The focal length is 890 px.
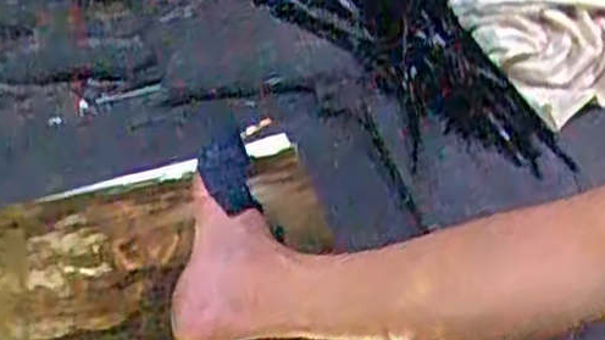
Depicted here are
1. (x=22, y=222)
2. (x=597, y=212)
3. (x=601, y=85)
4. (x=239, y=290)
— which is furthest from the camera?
(x=601, y=85)

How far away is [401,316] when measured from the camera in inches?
26.25

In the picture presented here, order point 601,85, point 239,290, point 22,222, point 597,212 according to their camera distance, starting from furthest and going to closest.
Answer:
point 601,85, point 22,222, point 239,290, point 597,212

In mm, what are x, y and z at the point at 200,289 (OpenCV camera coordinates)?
(-85, 100, 743)

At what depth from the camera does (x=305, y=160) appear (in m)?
1.015

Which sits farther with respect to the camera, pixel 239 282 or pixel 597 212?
pixel 239 282

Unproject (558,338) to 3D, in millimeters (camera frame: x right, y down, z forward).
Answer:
(184, 121, 645)

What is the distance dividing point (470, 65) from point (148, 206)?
0.445m

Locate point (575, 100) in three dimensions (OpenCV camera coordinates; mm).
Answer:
(320, -82, 1037)

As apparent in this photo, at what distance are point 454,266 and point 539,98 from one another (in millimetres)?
437

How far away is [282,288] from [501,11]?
1.768ft

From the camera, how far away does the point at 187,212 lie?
2.922 feet

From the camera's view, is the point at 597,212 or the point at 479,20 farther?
the point at 479,20

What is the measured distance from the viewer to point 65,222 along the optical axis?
2.814 ft

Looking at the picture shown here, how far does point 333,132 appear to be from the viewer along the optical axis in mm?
1054

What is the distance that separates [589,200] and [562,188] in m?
0.387

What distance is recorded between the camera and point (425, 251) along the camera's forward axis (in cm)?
67.8

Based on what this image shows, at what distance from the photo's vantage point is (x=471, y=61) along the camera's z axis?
1.078 m

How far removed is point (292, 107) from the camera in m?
0.999

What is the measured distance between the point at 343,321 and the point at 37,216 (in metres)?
0.331

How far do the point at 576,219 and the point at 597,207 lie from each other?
0.054 ft

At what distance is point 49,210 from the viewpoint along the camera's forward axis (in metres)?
0.865

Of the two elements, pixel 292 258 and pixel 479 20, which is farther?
pixel 479 20
